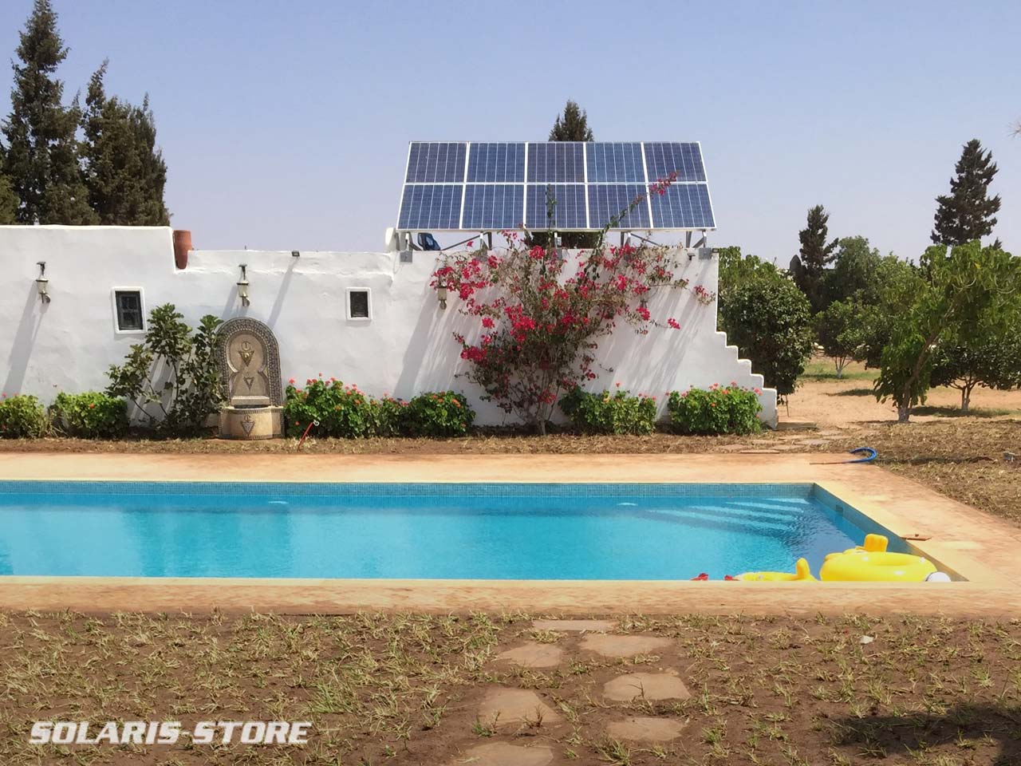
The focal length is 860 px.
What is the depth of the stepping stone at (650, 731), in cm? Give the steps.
Edge pixels: (607, 727), (681, 731)
True span ~ 34.6 cm
Span in the image = sqrt((681 - 607)**2 + (731 - 727)**2) = 74 px
Depth = focal length * true span / span in the image = 860 * 34.6 / 74 = 402.1 cm
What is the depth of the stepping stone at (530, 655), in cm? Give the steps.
Edge pixels: (499, 655), (562, 655)
True span ~ 35.9 cm
Span in the image = 562 - 499 = 63 px
Depth = focal length * true span / span in the image = 860 * 35.9 / 63 = 490.1 cm
